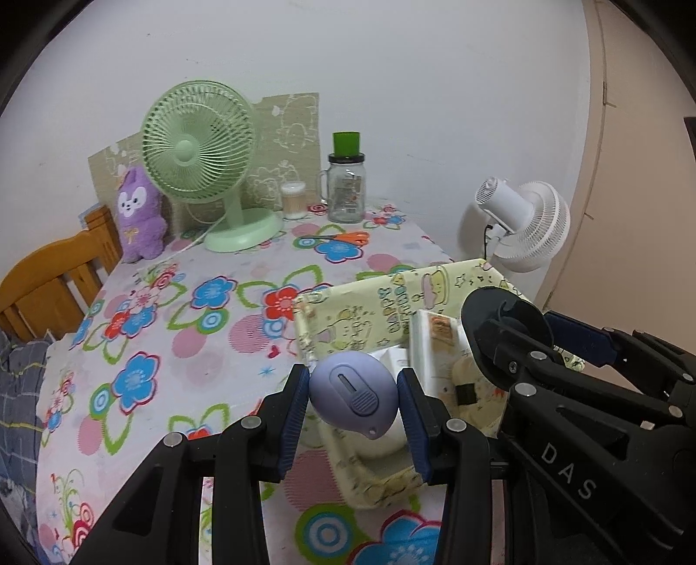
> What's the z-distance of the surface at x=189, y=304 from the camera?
35.0 centimeters
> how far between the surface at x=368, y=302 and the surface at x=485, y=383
12.5 centimeters
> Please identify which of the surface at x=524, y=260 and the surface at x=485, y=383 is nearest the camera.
The surface at x=485, y=383
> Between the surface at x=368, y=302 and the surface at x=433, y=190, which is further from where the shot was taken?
The surface at x=433, y=190
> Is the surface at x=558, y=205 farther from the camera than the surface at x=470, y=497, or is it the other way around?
The surface at x=558, y=205
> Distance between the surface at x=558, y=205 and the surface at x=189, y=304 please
82.4 centimeters
